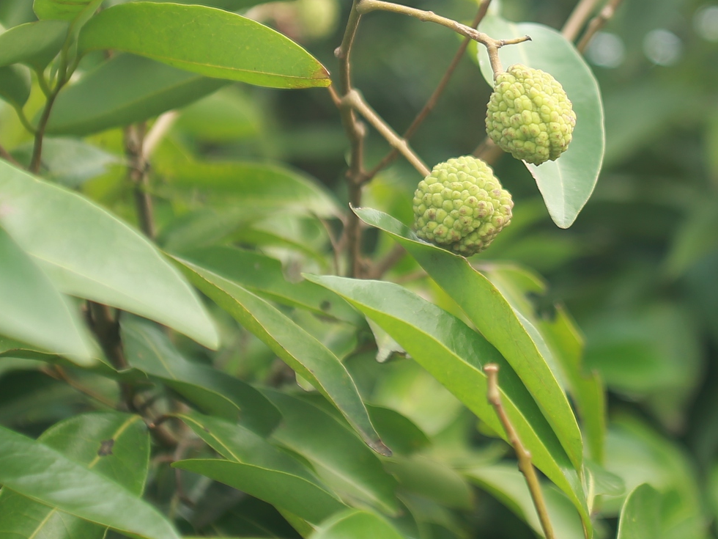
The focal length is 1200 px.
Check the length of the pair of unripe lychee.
5.8 cm end to end.

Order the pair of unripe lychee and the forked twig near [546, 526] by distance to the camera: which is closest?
Going with the forked twig.

